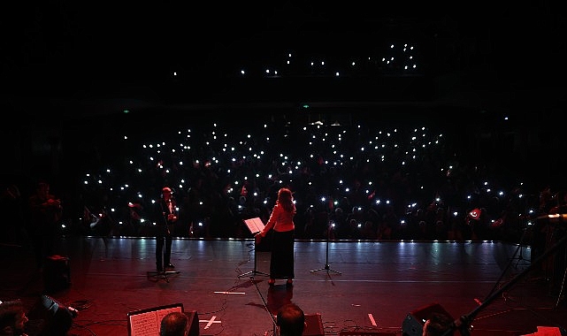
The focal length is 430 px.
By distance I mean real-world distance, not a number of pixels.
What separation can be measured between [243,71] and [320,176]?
9.51 m

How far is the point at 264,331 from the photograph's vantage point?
5156 millimetres

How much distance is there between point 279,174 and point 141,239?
17.0 ft

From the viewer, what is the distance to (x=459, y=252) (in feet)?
30.1

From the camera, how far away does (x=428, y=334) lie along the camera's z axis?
2.88 m

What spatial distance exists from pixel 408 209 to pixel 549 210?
4606 millimetres

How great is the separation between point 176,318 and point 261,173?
40.4ft

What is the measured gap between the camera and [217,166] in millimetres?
16250

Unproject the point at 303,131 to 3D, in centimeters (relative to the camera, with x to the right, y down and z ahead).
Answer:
(102, -184, 2178)

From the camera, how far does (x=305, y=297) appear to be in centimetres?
632

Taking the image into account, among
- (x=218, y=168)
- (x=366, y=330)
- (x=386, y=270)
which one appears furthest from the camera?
(x=218, y=168)

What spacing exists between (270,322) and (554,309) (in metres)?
3.82

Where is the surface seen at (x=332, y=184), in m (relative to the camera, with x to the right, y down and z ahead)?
(1.48, 0.50, 13.16)

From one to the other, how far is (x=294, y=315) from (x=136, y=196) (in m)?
9.68

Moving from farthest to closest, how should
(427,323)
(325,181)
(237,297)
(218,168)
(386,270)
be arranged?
(218,168) > (325,181) > (386,270) > (237,297) > (427,323)

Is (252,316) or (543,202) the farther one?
(543,202)

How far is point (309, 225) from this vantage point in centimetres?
1045

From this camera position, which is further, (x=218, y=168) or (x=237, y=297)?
(x=218, y=168)

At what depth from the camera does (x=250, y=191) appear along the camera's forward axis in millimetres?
12273

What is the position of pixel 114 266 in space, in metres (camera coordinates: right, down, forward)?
(-3.13, 1.83, 8.04)

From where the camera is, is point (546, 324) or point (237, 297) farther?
point (237, 297)

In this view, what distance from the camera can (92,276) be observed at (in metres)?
7.43

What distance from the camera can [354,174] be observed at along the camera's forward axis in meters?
14.0
